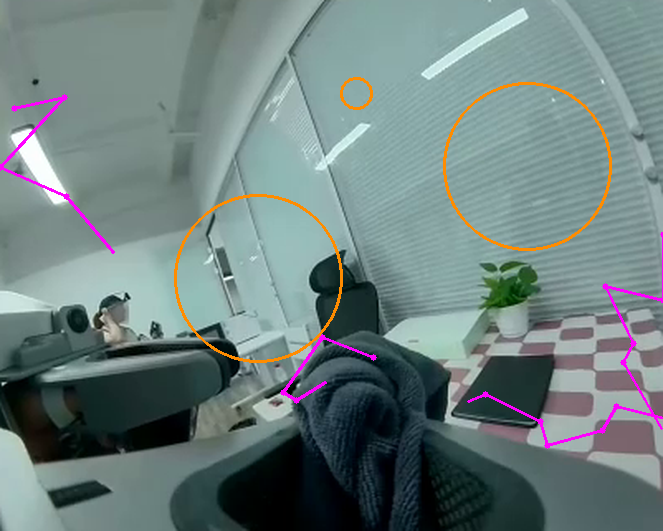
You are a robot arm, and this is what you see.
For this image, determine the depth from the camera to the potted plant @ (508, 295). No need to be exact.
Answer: about 2 ft
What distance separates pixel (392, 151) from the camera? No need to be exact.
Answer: about 3 ft
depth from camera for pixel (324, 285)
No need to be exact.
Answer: about 4 ft
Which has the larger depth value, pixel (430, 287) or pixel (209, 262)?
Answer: pixel (209, 262)
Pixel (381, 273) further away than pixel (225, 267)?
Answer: no
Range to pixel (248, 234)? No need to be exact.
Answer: about 7 ft
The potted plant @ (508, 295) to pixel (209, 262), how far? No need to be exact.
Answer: about 13 ft
